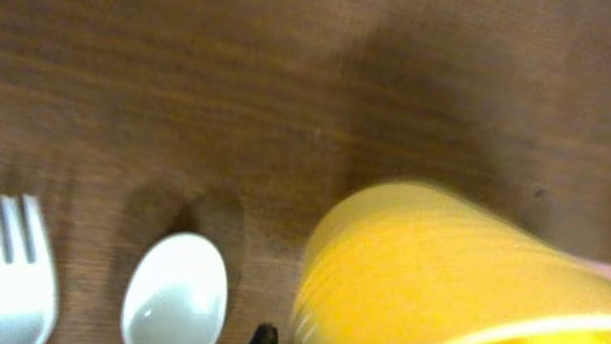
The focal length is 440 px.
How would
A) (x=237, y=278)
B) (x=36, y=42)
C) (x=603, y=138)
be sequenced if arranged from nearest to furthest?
(x=36, y=42)
(x=237, y=278)
(x=603, y=138)

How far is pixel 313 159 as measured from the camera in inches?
6.20

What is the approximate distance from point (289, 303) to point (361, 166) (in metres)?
0.058

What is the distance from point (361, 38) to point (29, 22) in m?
0.104

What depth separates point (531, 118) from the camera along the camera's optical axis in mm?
180

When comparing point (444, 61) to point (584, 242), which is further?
point (584, 242)

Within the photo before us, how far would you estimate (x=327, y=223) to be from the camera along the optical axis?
15.8 centimetres

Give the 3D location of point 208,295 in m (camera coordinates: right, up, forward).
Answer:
(-0.033, -0.042, 0.147)

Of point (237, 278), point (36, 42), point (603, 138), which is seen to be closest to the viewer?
point (36, 42)

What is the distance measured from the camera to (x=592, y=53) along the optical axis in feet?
0.601

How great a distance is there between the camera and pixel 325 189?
16.0 cm

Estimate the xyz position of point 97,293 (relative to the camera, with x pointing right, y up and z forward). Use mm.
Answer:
(-70, -41, 144)

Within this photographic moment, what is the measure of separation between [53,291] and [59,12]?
0.087 meters

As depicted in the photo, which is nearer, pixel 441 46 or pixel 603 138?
pixel 441 46

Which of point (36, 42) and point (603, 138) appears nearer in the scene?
point (36, 42)

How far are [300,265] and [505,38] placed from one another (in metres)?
0.116

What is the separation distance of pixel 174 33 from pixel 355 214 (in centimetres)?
8.4

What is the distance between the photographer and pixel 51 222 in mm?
137

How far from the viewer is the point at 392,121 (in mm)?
164

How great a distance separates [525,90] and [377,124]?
6.4cm

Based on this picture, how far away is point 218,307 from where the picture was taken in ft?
0.489

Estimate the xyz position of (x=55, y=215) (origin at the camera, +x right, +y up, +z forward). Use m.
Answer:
(-0.080, -0.014, 0.137)

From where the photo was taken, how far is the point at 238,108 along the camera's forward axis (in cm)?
14.8
